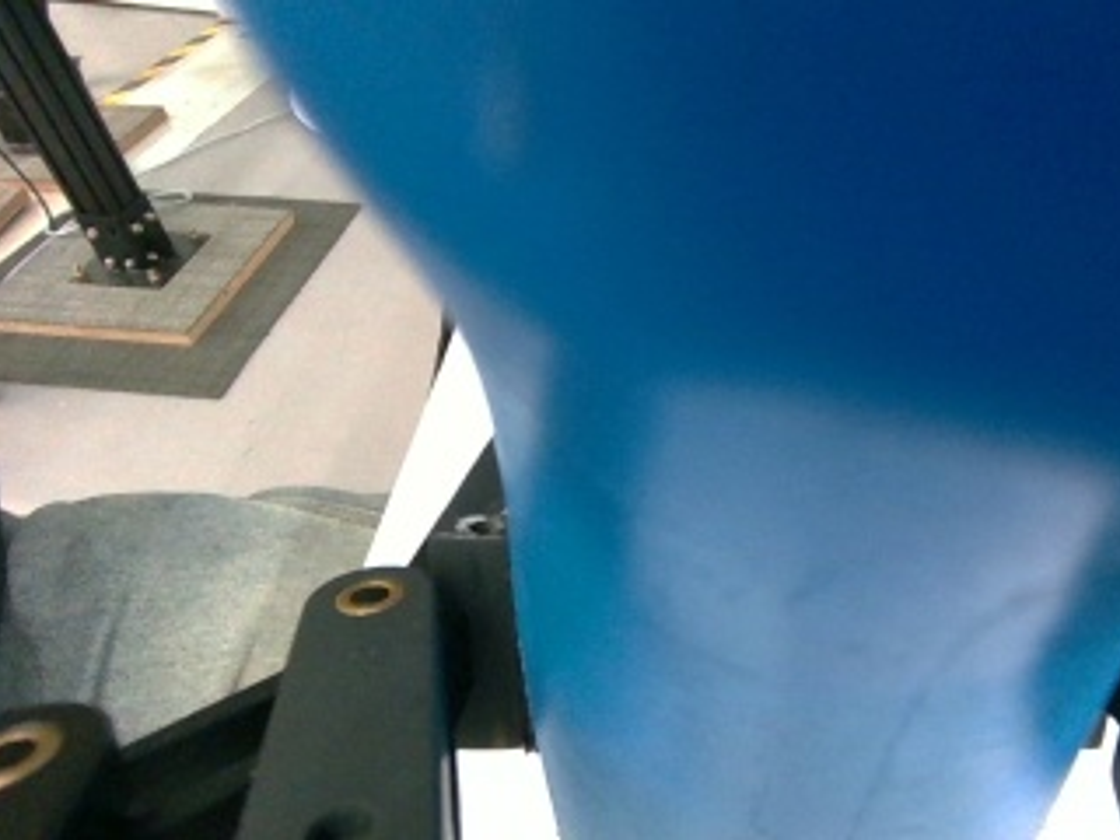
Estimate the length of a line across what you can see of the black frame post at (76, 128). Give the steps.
Real size: about 10.6 cm
Opposite edges: (40, 150), (100, 115)
Size in pixels = sqrt((100 - 40)^2 + (150 - 115)^2) = 69 px
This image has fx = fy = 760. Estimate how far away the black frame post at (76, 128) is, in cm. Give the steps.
Distance from the camera = focal length * real size / size in pixels = 760 * 10.6 / 69 = 116.8 cm
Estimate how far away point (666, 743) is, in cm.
7.0
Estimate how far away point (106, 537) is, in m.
0.337
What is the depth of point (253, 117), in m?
1.856
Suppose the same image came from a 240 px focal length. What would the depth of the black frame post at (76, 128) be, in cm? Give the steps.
Distance from the camera = focal length * real size / size in pixels = 240 * 10.6 / 69 = 36.9 cm
